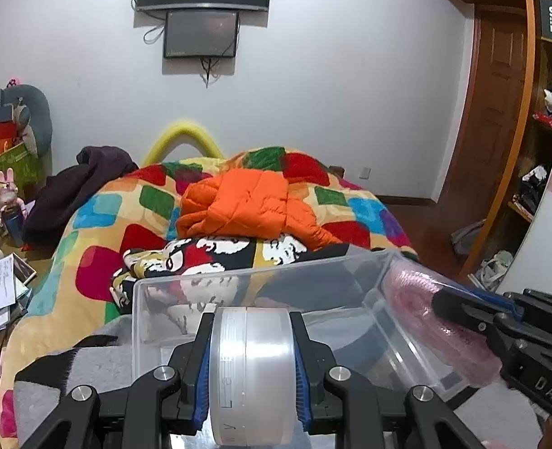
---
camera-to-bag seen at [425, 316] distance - 14.8 centimetres.
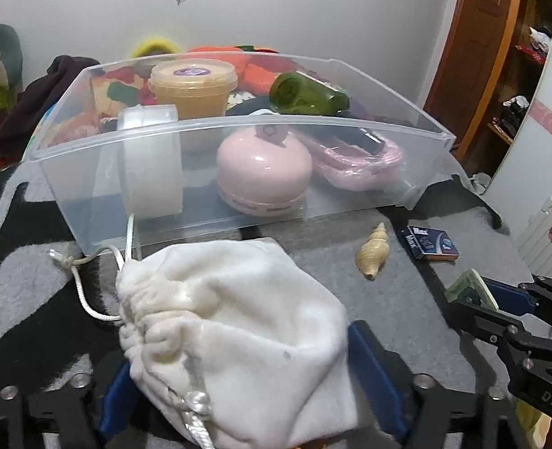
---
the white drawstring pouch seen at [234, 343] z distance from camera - 7.1 centimetres.
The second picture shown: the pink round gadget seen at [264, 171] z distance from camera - 13.8 centimetres.
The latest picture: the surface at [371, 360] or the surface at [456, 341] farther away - The surface at [456, 341].
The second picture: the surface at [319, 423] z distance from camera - 7.7 centimetres.
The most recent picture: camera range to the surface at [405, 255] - 18.0 centimetres.
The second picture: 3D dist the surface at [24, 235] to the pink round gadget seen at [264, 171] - 16.1 centimetres.
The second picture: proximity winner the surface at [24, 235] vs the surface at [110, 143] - The surface at [110, 143].
